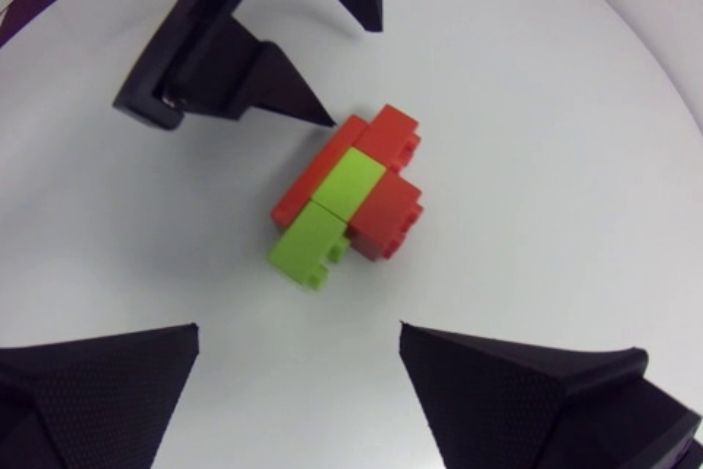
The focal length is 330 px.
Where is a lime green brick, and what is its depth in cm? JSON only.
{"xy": [353, 176], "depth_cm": 14.0}
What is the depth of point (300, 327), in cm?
15.7
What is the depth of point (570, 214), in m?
0.159
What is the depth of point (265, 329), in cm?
15.8
